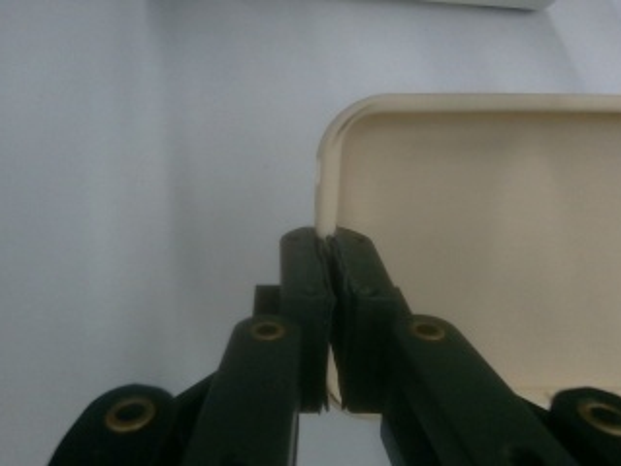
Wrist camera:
how far away is the surface at <78, 84> from the camera in this shot
Answer:
22.0 cm.
how far away is the surface at <39, 290> from the camera in this shot
Answer:
17.9 cm.
how far away is the surface at <602, 288> from the camera in this shot
Answer:
10.6 cm.
how far away is the surface at <98, 134> from the camera in this shot
Answer:
21.2 cm.
how far away is the surface at <160, 348> from the camera in this shot
Answer:
18.2 cm.
how far away is the surface at <138, 237> from the camera in this shot
Answer:
19.8 cm.
